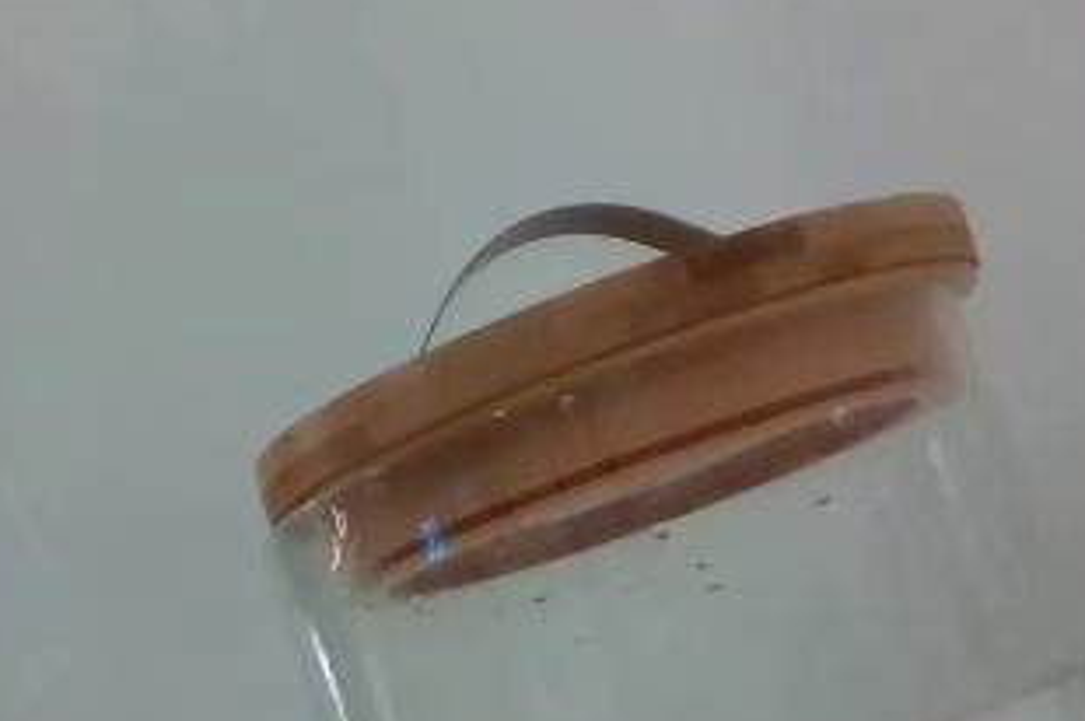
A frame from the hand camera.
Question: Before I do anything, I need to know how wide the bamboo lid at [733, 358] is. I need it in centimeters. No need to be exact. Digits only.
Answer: 4

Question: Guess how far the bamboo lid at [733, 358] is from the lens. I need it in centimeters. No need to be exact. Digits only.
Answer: 36

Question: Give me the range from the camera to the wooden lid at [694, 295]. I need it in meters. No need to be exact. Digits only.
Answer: 0.36

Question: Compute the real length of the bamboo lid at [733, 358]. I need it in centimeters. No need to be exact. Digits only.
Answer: 12

